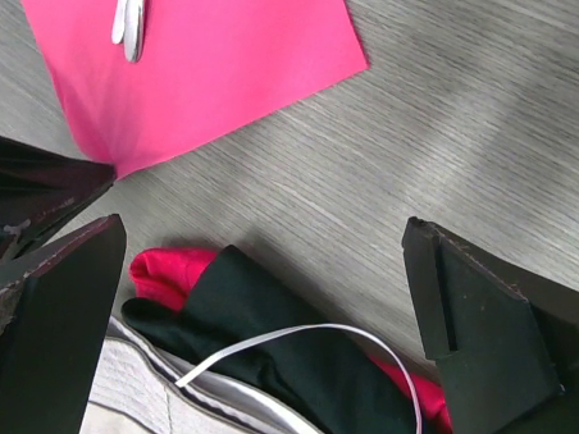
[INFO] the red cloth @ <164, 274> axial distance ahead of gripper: 7 centimetres
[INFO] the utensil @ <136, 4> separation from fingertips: 18 centimetres
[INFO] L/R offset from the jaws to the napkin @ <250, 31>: 1 centimetre left
